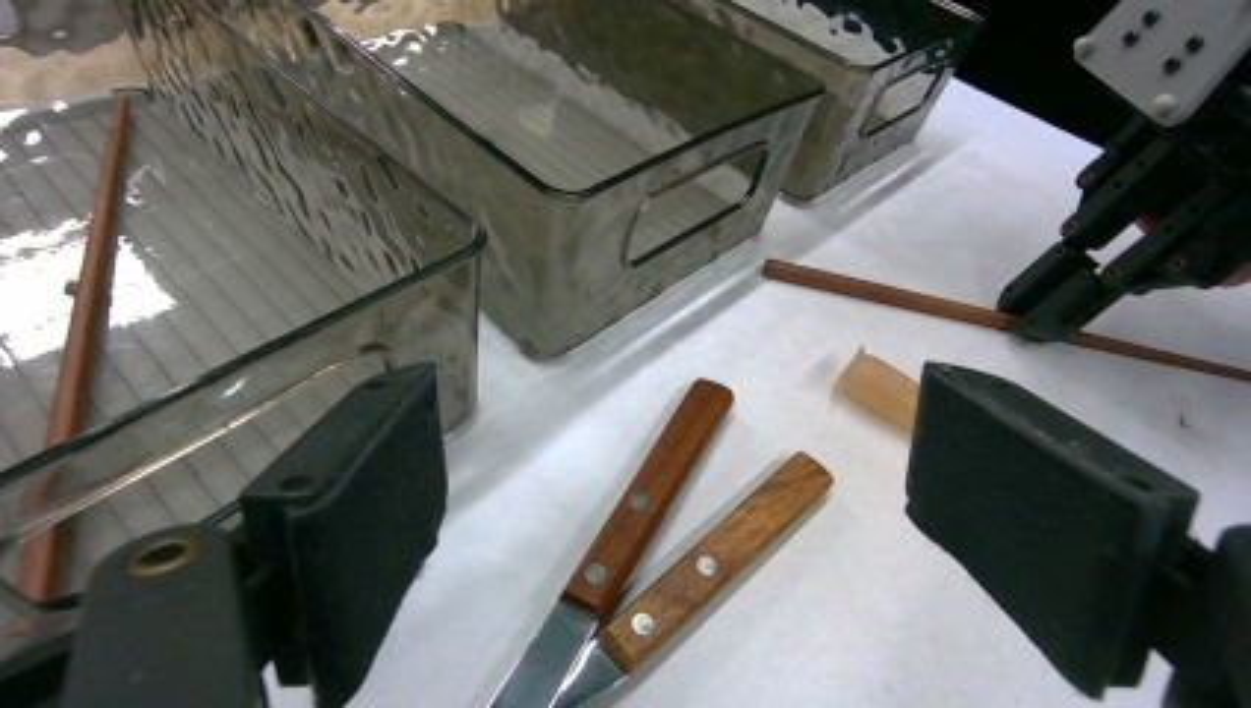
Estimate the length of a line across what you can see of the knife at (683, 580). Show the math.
True size ≈ 1.4 cm
Edges: (670, 566), (704, 603)
Size in pixels = √((704 - 670)² + (603 - 566)²) = 50 px
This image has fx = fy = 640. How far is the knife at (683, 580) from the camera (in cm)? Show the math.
Distance = focal length × true size / size in pixels = 640 × 1.4 / 50 = 17.9 cm
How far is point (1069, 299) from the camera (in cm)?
27.9
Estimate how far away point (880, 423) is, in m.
0.250
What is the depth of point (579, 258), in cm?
20.7
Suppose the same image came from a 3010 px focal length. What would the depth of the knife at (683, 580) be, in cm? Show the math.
Distance = focal length × true size / size in pixels = 3010 × 1.4 / 50 = 84.3 cm
